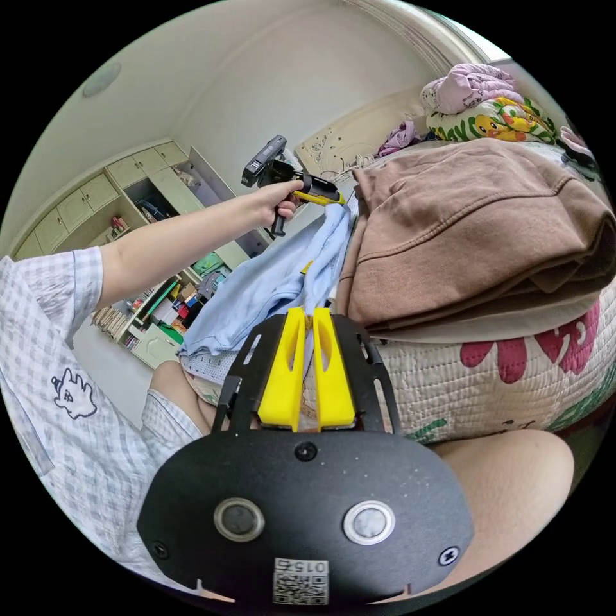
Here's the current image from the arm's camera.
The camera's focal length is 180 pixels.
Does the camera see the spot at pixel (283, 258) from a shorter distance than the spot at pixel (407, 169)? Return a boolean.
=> false
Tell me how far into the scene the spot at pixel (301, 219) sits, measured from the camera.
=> about 38.3 in
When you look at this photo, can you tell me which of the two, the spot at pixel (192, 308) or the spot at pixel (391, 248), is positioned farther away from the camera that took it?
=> the spot at pixel (192, 308)
